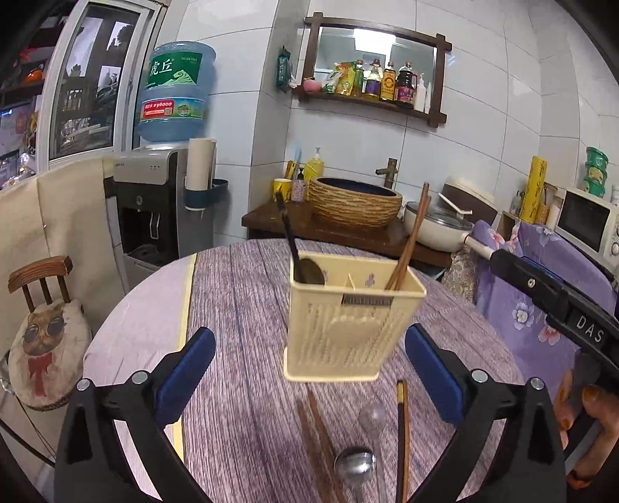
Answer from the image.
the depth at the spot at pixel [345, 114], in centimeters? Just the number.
100.7

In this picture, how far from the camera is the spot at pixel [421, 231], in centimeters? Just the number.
76.2

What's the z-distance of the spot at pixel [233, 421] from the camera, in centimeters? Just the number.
21.1

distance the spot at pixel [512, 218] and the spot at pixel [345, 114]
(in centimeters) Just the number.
105.2

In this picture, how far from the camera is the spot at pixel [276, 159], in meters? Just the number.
1.043

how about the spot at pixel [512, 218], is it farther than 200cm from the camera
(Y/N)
N

